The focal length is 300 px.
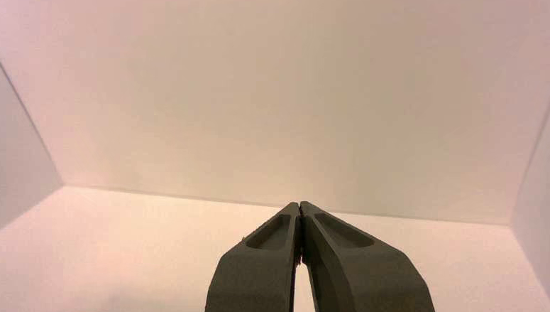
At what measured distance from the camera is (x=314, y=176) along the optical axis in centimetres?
64.4

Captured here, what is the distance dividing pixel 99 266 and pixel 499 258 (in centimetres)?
75.5

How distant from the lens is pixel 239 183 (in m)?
0.70

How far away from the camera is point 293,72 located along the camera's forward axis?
1.790 ft

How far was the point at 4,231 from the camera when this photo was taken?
28.06 inches

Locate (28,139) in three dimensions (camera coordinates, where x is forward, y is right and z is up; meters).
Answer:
(0.768, -0.623, 0.041)

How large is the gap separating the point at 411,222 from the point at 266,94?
0.40 meters

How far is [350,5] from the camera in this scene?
0.47 m

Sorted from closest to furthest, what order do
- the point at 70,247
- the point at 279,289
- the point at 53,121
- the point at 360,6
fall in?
the point at 279,289 → the point at 360,6 → the point at 70,247 → the point at 53,121

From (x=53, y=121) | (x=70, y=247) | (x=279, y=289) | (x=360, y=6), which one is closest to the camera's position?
(x=279, y=289)

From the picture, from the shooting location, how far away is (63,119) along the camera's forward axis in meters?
0.74

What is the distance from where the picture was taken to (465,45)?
469 mm

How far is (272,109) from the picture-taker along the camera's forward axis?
1.939ft

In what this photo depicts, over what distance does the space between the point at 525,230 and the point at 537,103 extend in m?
0.23

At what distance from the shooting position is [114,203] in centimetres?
76.1

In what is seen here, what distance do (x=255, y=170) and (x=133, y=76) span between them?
12.57 inches

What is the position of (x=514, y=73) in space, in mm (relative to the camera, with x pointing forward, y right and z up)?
(474, 382, 132)

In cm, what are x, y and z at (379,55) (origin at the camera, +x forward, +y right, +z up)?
(50.1, 17.3, 16.7)

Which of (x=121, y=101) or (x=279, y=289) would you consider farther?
(x=121, y=101)

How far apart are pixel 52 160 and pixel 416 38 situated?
922 mm

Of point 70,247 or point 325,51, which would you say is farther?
point 70,247

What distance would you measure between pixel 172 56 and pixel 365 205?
0.50 m

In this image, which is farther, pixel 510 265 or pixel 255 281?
pixel 510 265
